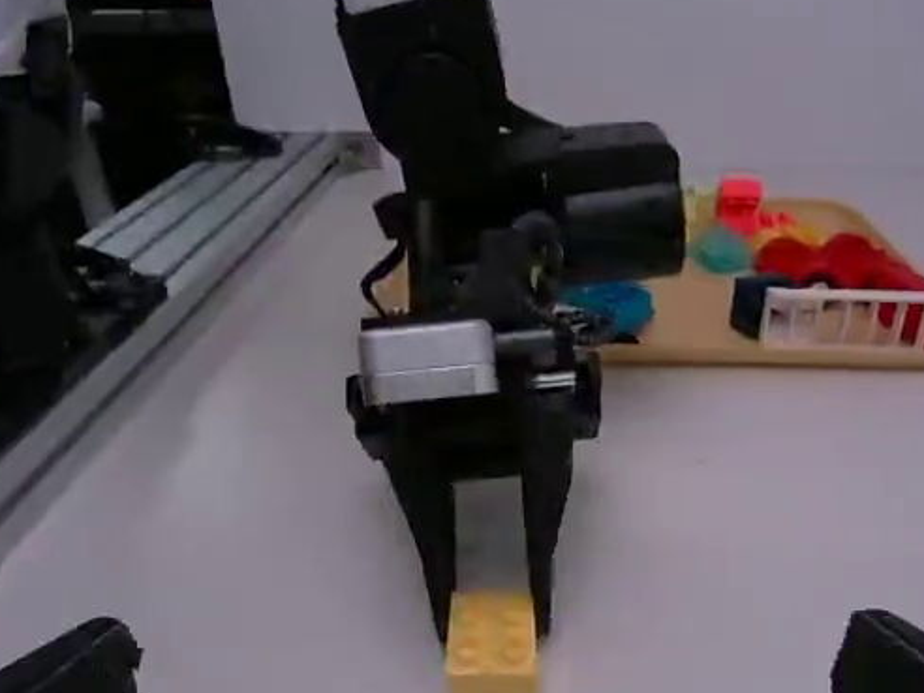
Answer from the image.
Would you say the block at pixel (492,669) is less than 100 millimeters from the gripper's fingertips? No.
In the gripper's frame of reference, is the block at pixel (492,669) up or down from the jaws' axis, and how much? 129 millimeters down.
